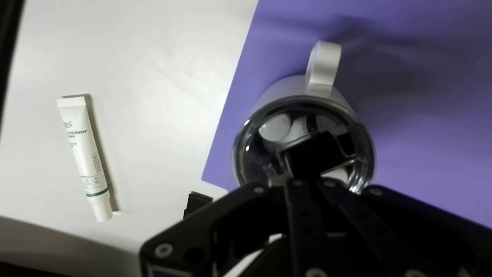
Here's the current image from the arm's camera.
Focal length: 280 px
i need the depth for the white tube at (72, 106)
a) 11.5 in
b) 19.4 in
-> a)
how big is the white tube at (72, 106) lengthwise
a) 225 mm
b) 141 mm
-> b)
